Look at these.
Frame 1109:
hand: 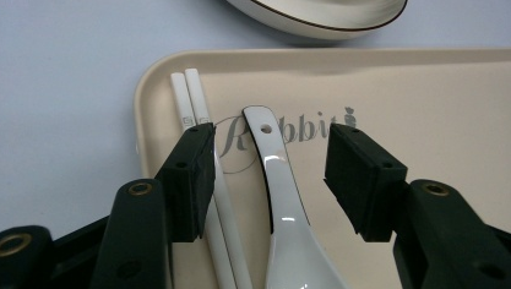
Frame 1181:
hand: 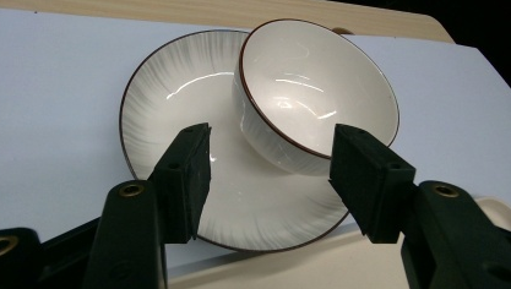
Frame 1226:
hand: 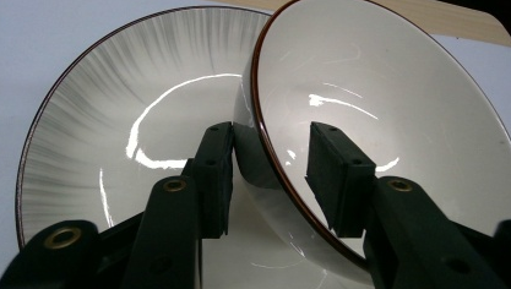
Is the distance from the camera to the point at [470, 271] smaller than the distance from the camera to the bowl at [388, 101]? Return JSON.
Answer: {"result": true}
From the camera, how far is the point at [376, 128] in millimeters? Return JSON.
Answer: {"result_mm": 144}
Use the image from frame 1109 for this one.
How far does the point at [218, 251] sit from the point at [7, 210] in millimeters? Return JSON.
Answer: {"result_mm": 86}
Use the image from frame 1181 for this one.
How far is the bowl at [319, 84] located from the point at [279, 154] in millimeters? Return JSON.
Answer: {"result_mm": 98}
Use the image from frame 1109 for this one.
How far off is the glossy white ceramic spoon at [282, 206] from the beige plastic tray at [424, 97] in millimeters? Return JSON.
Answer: {"result_mm": 150}
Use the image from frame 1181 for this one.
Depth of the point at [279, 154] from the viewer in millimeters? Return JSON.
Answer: {"result_mm": 154}
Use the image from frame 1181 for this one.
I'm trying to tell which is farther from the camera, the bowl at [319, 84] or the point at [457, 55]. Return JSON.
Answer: {"result": "point at [457, 55]"}
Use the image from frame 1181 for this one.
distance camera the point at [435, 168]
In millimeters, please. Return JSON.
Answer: {"result_mm": 273}
